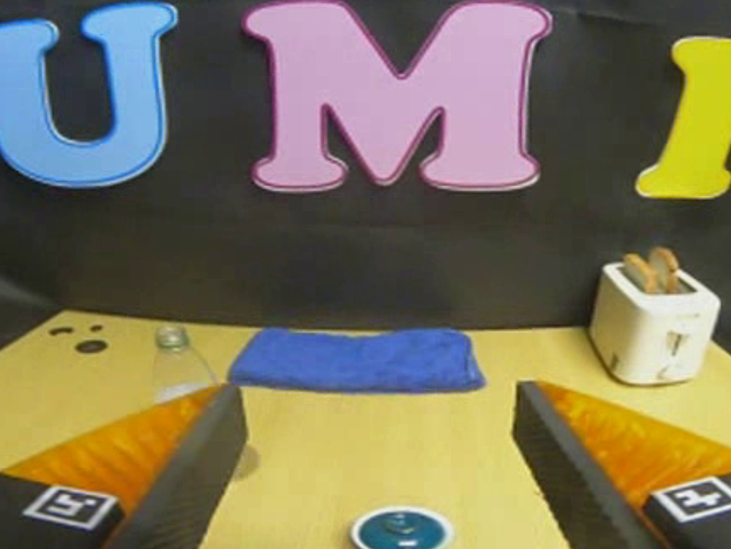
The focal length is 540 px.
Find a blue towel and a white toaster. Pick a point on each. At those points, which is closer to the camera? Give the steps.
Blue towel: at (411, 364), depth ≈ 79.9 cm
White toaster: at (650, 330), depth ≈ 65.0 cm
Comparison: 65.0 < 79.9
Closer to the camera: white toaster
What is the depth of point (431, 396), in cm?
73.3
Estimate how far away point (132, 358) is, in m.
0.807
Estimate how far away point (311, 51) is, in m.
0.709
